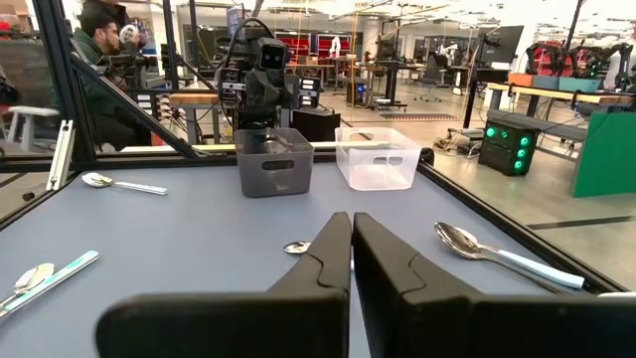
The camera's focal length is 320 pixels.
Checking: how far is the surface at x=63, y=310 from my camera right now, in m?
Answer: approx. 0.321 m
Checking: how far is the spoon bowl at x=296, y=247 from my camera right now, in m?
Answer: approx. 0.436 m
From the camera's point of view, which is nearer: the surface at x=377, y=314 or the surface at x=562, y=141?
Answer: the surface at x=377, y=314
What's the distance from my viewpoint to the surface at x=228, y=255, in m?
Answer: approx. 0.416 m
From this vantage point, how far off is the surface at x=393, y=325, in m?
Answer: approx. 0.068 m
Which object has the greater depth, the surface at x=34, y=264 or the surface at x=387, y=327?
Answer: the surface at x=34, y=264
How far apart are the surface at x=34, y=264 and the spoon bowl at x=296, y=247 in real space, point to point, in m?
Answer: approx. 0.319 m
